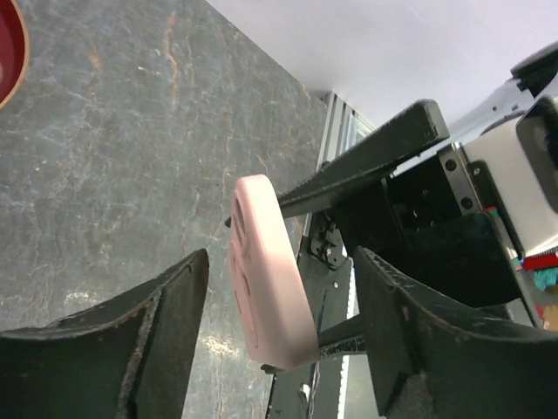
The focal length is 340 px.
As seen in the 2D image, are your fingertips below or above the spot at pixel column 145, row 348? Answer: above
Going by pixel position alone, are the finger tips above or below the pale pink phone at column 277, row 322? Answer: above
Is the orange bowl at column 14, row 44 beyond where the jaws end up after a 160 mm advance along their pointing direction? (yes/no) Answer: yes
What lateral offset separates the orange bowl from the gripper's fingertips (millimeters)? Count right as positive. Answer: -286
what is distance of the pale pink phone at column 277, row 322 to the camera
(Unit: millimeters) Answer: 113
